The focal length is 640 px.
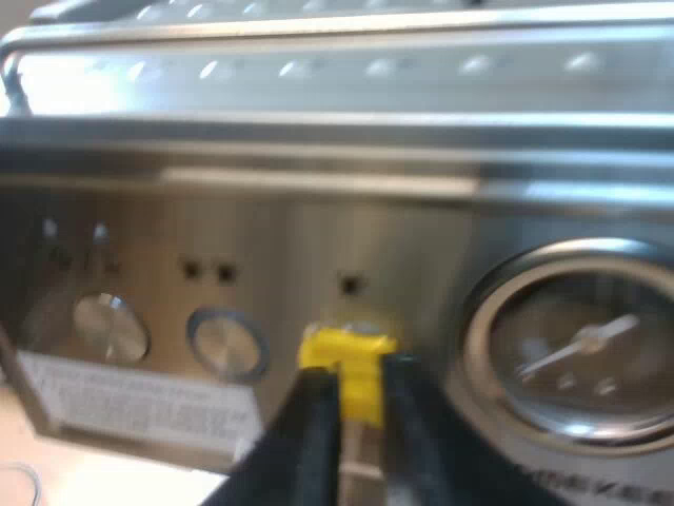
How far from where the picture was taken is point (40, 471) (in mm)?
478

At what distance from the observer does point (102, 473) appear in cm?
47.0

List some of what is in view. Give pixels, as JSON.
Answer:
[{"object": "yellow button", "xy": [348, 353]}]
